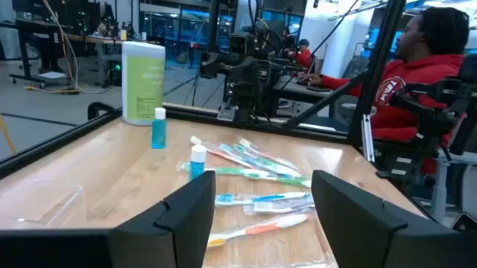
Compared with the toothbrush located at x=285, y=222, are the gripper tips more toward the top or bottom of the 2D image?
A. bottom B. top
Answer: B. top
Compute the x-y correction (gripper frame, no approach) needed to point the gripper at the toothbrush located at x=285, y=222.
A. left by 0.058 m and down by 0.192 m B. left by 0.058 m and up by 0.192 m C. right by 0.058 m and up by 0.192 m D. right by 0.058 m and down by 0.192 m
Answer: D. right by 0.058 m and down by 0.192 m
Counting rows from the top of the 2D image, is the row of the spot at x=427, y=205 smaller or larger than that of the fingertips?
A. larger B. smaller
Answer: A. larger
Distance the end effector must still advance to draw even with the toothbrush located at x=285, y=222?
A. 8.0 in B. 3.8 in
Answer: A. 8.0 in
